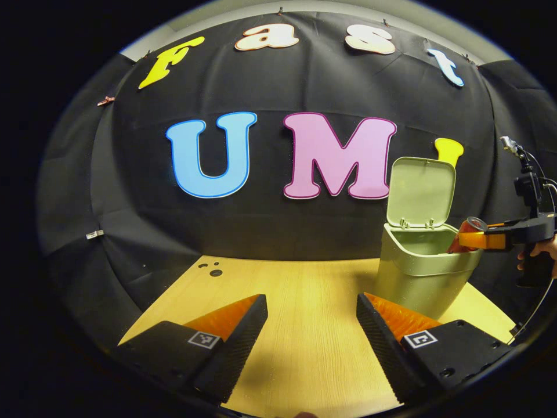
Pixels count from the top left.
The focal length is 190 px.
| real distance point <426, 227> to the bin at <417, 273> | 9 in. |
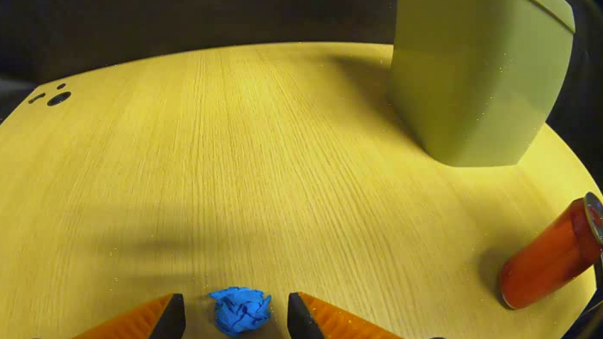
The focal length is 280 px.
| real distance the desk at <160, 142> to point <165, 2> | 13 in. |
